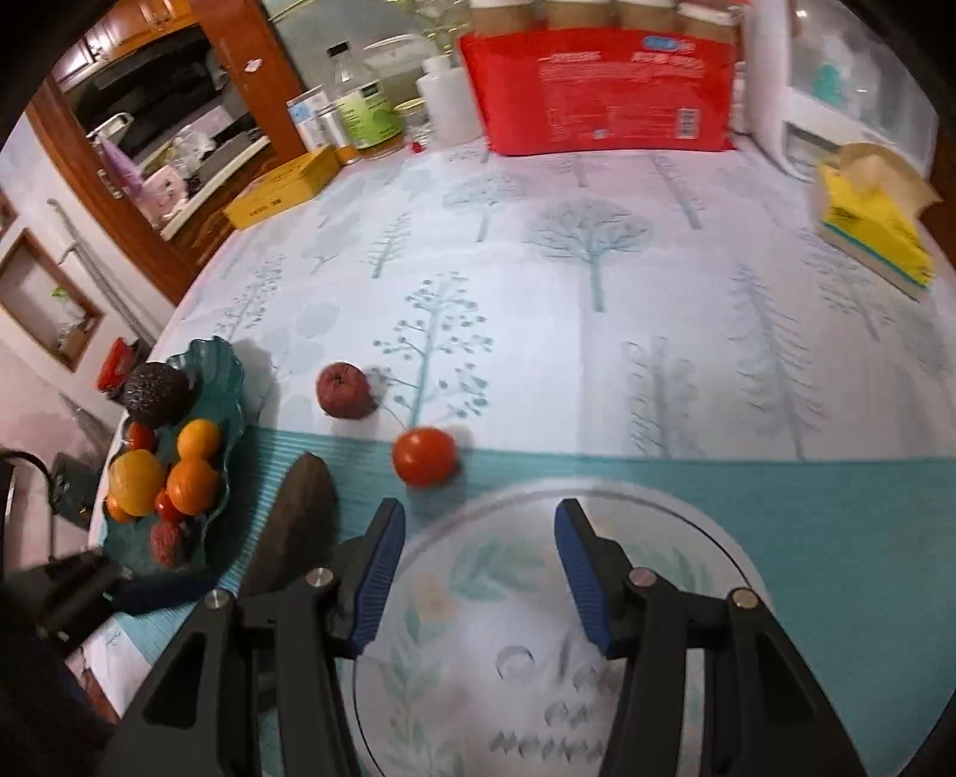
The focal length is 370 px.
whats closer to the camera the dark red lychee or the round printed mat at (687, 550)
The round printed mat.

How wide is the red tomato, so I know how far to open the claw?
2.9 centimetres.

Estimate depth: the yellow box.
37.8 centimetres.

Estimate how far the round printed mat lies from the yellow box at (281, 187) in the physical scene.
57.0 centimetres.

